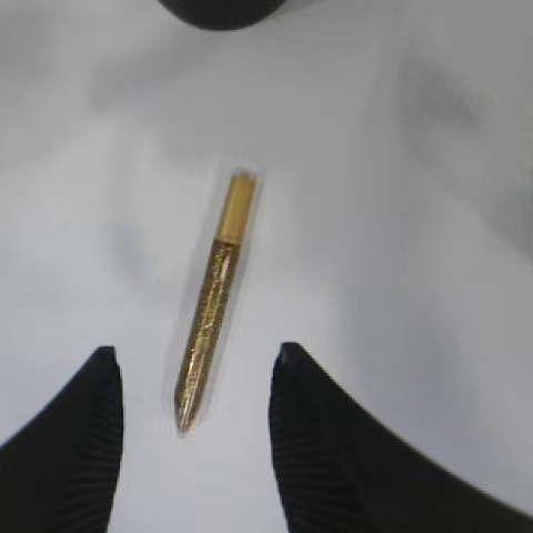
Compute the depth of the gold glue stick in camera coordinates. (Unit: millimetres) Digits only.

262

How far should the jaws open to grab the gold glue stick in millimetres? Digits only.

14

Need the gold glue stick's length. (Unit: millimetres) Digits only.

129

